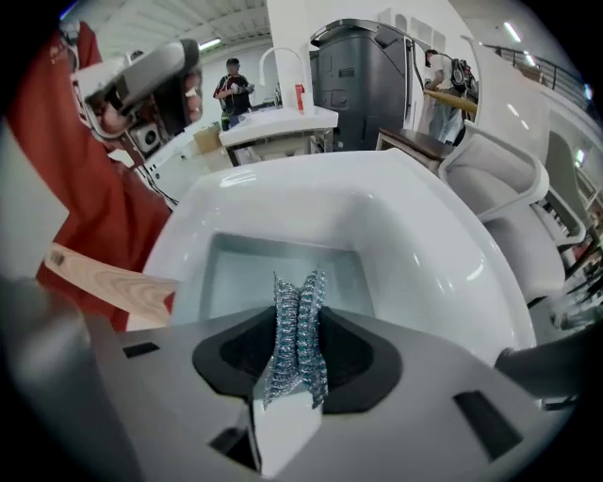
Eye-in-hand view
Query: From this vantage point, how far off is point column 312, row 133? In inches, please. Tell me briefly.
Result: 19.6in from the camera.
Query: How far does point column 255, row 178 lie from the point of view of this shot? In inches, please. Answer in a sentence.
Result: The depth is 8.4in.
Query: Please compute the straight-line distance between point column 312, row 133 and point column 354, row 271. In inches, please. Tell me briefly.
Result: approx 22.3in
Query: How far back is point column 300, row 200 relative to point column 405, row 232, as seen by the camera? In inches, please. Tell me briefly.
Result: 2.4in behind.
Query: Quick one: depth of point column 426, row 193? In inches, please. Tell me briefly.
Result: 5.9in.
Query: Depth reading at point column 354, row 271? In inches, please. Tell me briefly.
Result: 7.8in, roughly.
